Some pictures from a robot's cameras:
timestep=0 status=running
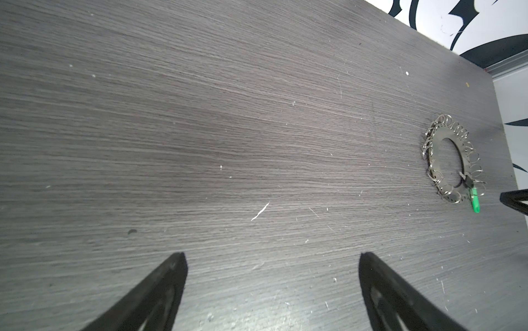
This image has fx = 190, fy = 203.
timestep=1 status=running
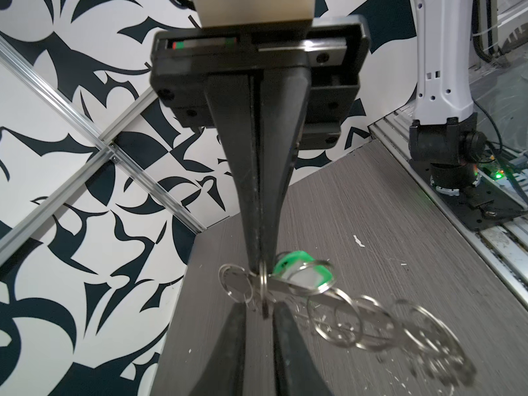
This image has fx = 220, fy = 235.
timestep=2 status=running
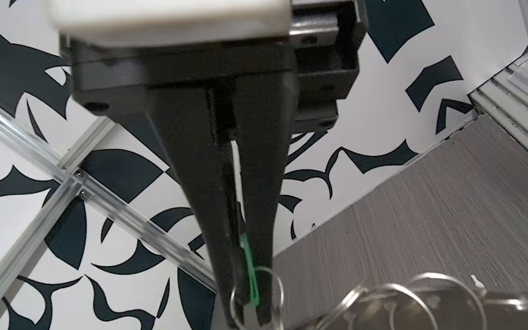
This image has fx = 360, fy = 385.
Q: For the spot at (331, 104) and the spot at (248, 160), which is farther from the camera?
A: spot at (331, 104)
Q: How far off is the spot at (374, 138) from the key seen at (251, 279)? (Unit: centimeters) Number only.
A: 67.0
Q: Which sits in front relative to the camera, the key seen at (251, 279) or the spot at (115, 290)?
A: key seen at (251, 279)
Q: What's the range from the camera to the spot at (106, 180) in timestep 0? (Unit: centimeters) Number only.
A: 14.5
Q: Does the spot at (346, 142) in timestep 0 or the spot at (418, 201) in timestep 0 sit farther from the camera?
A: spot at (418, 201) in timestep 0
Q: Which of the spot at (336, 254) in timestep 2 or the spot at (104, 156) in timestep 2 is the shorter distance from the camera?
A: spot at (336, 254) in timestep 2
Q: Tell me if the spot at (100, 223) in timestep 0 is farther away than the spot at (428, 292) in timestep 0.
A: no
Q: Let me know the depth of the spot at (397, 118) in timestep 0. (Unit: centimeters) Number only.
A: 29.2
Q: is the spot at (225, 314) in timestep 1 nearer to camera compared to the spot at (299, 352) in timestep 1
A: no
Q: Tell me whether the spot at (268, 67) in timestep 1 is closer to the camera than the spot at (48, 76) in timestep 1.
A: yes
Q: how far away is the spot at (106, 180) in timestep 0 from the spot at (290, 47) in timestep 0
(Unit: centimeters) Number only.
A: 23.1
